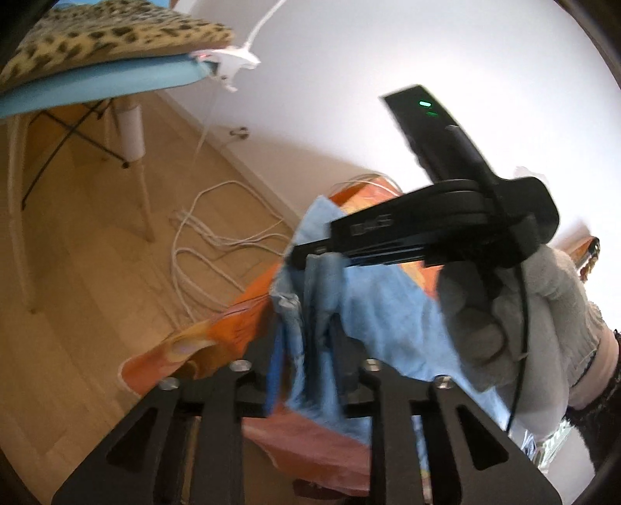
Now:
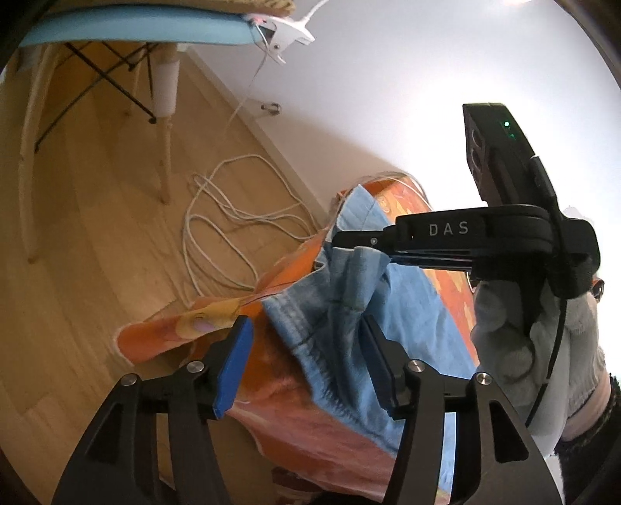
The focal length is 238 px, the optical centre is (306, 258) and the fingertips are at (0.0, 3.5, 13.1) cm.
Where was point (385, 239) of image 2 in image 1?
[330, 245]
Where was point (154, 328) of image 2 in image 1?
[148, 357]
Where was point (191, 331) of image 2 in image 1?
[174, 354]
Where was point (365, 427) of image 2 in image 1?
[341, 425]
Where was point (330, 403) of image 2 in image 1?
[301, 405]
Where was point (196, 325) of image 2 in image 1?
[176, 349]
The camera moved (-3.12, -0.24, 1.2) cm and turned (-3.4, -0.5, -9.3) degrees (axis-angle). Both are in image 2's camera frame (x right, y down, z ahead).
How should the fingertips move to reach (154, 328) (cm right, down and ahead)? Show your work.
Same point in image 1: (148, 357)
Lens distortion: too large to triangulate
Depth by eye ≈ 18.7 cm
Right of the camera ≈ -14.6 cm
Down from the camera ≈ 6.8 cm
Offset = (right, down, depth) - fingertips = (-14.6, 6.8, 18.7) - (0.0, 3.5, 13.1) = (-14.6, 3.3, 5.6) cm
Is that point where the fingertips would close? no
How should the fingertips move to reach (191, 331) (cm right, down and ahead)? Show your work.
Same point in image 1: (174, 354)
Lens distortion: too large to triangulate
Depth by eye ≈ 15.5 cm
Right of the camera ≈ -8.5 cm
Down from the camera ≈ 5.4 cm
Offset = (right, down, depth) - fingertips = (-8.5, 5.4, 15.5) - (0.0, 3.5, 13.1) = (-8.5, 1.9, 2.4) cm
Is that point where the fingertips would close? no
